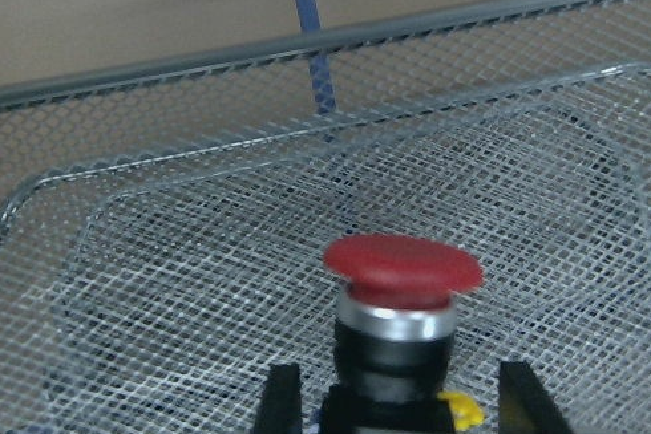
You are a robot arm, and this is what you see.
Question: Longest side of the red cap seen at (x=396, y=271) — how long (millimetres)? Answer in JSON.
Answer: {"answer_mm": 40}

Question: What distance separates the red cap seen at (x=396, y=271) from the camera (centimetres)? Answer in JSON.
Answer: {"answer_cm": 15.9}

